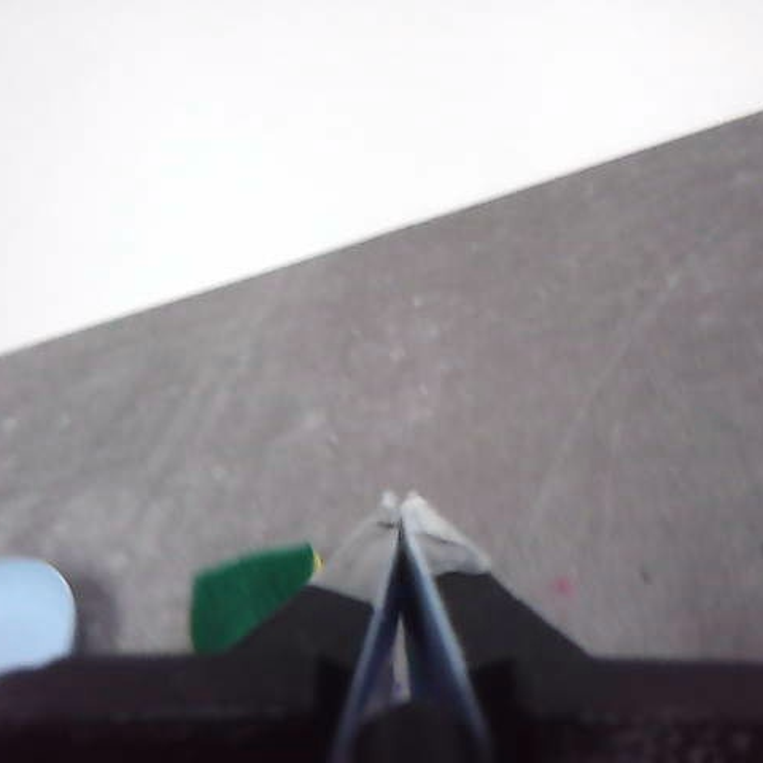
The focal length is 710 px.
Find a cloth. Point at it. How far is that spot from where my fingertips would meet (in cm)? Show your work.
Where the fingertips would meet: pixel (401, 517), depth ≈ 13.4 cm
Cloth: pixel (251, 595), depth ≈ 34.7 cm
Forward = object depth - fingertip depth = 34.7 - 13.4 = 21.3 cm
Right of the fingertips ≈ -7.2 cm
Down from the fingertips ≈ 7.8 cm
Straight-line distance = √(forward² + right² + down²) = √(21.3² + (-7.2)² + 7.8²) = 23.8 cm
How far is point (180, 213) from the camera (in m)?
0.798
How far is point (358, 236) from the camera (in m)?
0.805
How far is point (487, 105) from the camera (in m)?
0.726
